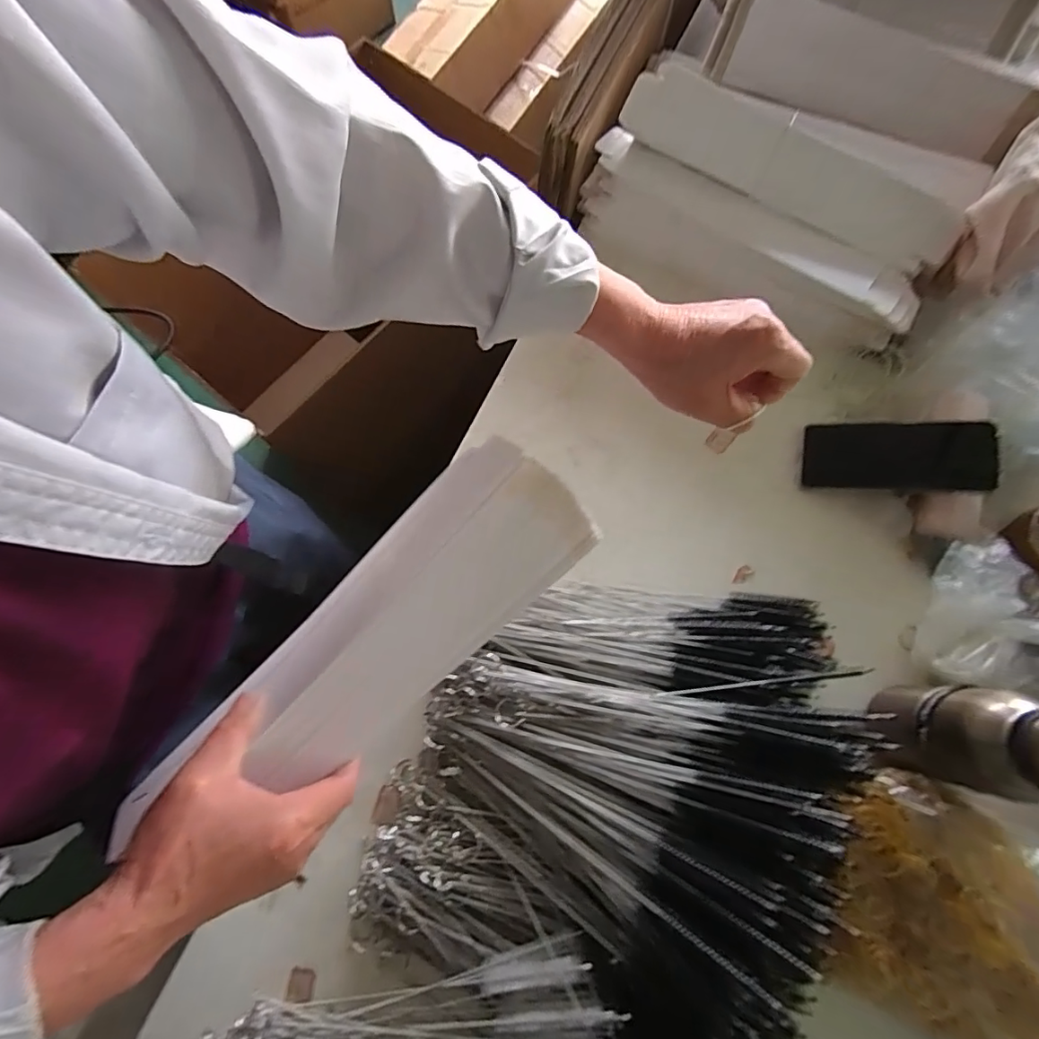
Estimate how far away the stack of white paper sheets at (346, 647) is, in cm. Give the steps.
Edges: (109, 860), (519, 450)
Physical size across the view ≈ 39.7 cm
Apparent size = √((519 − 109)² + (860 − 450)²) = 580 px
Focal length ≈ 520 px
Distance = focal length × physical size ÷ apparent size = 520 × 39.7 ÷ 580 = 35.6 cm
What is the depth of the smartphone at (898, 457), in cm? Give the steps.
Edges: (800, 459), (999, 457)
Physical size across the view ≈ 20.4 cm
Apparent size = √((999 − 800)² + (459 − 457)²) = 199 px
Distance = focal length × physical size ÷ apparent size = 520 × 20.4 ÷ 199 = 53.3 cm
